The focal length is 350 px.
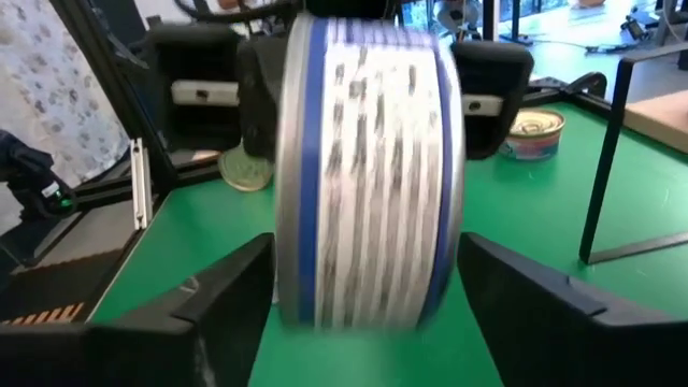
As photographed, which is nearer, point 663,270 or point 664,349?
point 664,349

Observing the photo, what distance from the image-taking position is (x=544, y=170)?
0.45 m

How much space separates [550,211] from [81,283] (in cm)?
210.9

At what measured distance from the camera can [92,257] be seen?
1938 millimetres

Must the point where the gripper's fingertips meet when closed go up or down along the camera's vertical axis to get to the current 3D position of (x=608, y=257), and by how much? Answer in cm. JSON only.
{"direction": "down", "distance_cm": 4.1}

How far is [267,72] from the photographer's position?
149 mm

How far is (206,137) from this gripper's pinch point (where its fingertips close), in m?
0.12

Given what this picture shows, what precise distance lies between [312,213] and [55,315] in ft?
6.74

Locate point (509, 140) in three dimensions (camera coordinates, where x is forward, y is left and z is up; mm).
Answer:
(470, -224, 68)

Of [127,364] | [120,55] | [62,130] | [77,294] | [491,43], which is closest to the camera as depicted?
[127,364]

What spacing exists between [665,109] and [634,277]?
148mm

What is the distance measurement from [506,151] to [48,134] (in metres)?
2.98

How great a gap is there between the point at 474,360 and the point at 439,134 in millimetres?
237

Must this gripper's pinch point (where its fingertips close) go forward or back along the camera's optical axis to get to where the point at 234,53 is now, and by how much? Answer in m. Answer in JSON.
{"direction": "forward", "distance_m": 0.061}

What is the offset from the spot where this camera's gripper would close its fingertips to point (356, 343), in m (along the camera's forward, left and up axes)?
(0.184, -0.001, -0.109)

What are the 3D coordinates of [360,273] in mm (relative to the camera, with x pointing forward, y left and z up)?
(88, -5, -21)

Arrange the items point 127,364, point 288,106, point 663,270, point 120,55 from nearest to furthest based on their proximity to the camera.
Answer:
point 127,364 → point 288,106 → point 663,270 → point 120,55

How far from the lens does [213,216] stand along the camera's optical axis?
521 mm

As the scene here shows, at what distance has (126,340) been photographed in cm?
4.2

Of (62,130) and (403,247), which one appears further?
(62,130)

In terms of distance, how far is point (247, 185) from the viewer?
558mm

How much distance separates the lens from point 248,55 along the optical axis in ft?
0.51

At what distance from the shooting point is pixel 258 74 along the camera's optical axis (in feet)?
0.51

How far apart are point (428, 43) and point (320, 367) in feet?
0.86

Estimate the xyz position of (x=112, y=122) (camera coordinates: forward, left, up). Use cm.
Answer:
(291.0, 192.6, 57.8)

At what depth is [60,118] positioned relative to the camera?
97.45 inches

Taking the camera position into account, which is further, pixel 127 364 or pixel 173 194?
pixel 173 194
